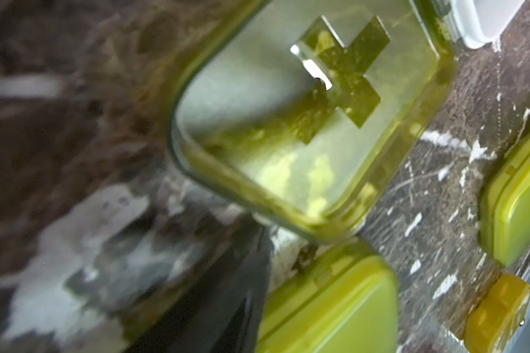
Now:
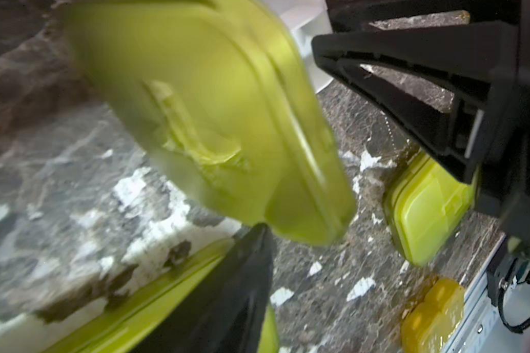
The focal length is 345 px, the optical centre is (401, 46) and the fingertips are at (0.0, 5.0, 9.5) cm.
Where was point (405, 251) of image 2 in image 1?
[489, 248]
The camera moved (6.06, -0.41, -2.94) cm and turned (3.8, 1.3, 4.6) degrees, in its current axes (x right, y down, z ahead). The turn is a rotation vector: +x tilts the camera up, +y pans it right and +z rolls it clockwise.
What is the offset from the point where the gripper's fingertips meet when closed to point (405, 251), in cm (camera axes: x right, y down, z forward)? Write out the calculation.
In image 1: (489, 248)
Lens distortion: small
Corrected for the turn = (489, 248) rotated by (-3.8, -1.3, -4.6) degrees = (502, 271)
Shift in x = 502 - 405 = 97 px
Pixels from centre = 502 - 401 = 101 px
Depth = (focal length * move right - pixels from centre * move ahead) / shift = (345 * 6.06 - 101 * (-2.94)) / 97 = (2090.7 - (-296.94)) / 97 = 2387.64 / 97 = 24.6 cm
Right of the camera: about 0.3 cm
Down from the camera: about 13.7 cm
Offset = (right, down, depth) - fingertips = (0.3, 13.7, 24.6) - (0.0, 5.0, 9.5) = (0.3, 8.7, 15.1) cm
Would the fingertips close on that exact spot? no
